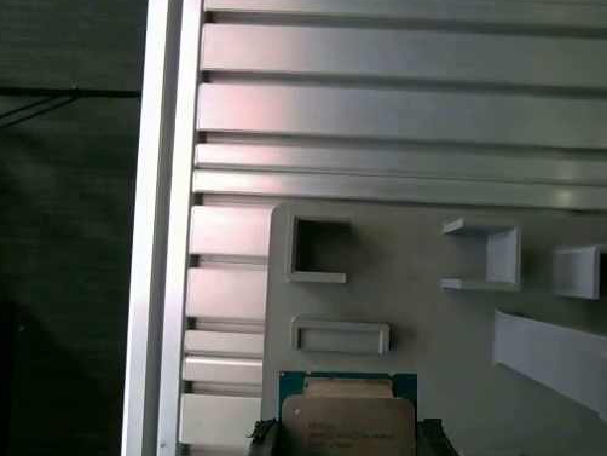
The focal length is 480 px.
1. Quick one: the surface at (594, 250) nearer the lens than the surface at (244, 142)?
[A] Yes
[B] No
A
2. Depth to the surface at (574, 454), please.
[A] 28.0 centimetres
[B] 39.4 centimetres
A
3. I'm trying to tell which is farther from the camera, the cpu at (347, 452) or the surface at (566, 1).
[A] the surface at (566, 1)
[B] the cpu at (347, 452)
A
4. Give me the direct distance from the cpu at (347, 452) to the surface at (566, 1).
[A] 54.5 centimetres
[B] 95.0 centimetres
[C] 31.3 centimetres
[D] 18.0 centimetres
C
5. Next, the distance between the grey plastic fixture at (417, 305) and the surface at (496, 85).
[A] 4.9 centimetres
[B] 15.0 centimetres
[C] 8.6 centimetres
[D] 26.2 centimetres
B
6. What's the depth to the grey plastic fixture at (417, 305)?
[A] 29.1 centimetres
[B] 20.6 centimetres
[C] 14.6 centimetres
A
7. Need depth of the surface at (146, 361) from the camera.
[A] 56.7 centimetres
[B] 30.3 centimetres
B
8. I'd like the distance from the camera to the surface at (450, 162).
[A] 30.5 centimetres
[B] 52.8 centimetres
A
